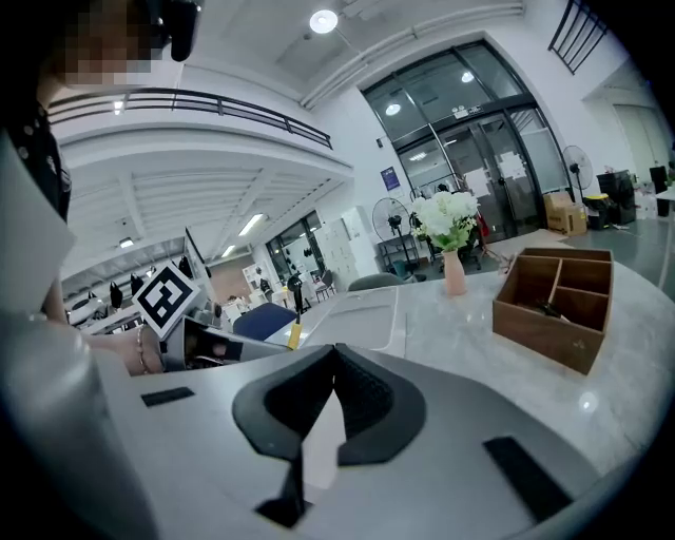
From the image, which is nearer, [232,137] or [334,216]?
[232,137]

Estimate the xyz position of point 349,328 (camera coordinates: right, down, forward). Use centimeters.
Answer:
(2.7, 13.9, 33.1)

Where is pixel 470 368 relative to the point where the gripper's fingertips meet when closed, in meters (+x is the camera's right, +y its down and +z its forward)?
(0.224, 0.116, 0.077)

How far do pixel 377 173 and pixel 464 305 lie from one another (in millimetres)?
3481

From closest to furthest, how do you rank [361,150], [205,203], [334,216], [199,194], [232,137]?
[232,137]
[199,194]
[205,203]
[361,150]
[334,216]

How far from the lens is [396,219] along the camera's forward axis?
2.324m

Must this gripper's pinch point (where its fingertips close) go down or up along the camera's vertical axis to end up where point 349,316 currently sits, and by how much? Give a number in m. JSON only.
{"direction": "down", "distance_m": 0.076}

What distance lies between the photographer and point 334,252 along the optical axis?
3.756m

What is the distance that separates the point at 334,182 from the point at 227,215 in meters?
2.678

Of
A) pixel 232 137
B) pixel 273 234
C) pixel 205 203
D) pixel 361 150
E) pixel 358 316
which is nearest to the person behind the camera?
pixel 358 316

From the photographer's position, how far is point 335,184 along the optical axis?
360.3 cm

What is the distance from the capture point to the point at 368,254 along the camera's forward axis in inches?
127.50

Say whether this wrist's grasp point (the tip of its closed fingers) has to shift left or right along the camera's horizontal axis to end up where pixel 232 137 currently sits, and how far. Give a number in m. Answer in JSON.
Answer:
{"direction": "left", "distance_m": 1.176}

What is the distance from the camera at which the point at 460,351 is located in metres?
0.226

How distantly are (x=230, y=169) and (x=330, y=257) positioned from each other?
2739 mm

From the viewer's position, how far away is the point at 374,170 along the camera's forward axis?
308.4 centimetres

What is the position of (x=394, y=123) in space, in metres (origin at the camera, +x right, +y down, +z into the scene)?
(1.282, -3.123, 2.701)

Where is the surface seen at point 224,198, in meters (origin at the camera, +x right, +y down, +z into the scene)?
(-2.141, -1.256, 2.509)

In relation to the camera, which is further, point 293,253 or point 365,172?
point 293,253

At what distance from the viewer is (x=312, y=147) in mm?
2274

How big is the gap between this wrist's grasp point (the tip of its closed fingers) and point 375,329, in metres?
0.212

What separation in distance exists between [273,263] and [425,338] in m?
5.030

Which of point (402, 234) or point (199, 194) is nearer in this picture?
point (199, 194)

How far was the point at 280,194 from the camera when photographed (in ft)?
11.321

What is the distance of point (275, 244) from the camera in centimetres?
480.8

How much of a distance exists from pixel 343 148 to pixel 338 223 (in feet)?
6.033

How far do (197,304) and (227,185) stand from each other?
9.860ft
